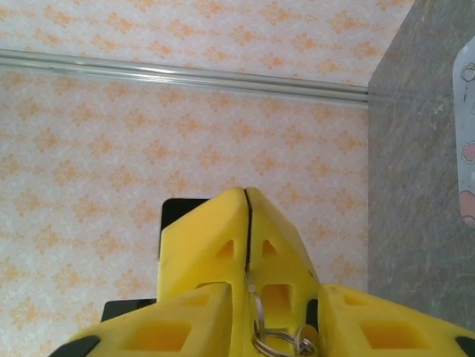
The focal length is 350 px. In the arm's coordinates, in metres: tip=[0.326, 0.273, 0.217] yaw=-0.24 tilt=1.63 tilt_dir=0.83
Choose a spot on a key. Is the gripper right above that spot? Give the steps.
Key: at (258, 307)
Where the gripper would land: (276, 298)
Gap right in the image ≈ -0.004 m
Gap up in the image ≈ 0.004 m
Image right, in the arm's axes = (cos(yaw), sin(yaw)) = (cos(-0.24), sin(-0.24)) = (0.971, -0.238)
Image up, in the arm's axes = (-sin(yaw), cos(yaw)) = (0.238, 0.971)
Move = gap right × image right + gap up × image up = -0.004 × (0.971, -0.238) + 0.004 × (0.238, 0.971) = (-0.003, 0.005) m
New position = tip + move = (0.326, 0.273) + (-0.003, 0.005) = (0.323, 0.278) m
Distance to move = √((-0.003)² + 0.005²) = 0.006 m
Lined up (within 0.02 m)? 0.006 < 0.02, so yes
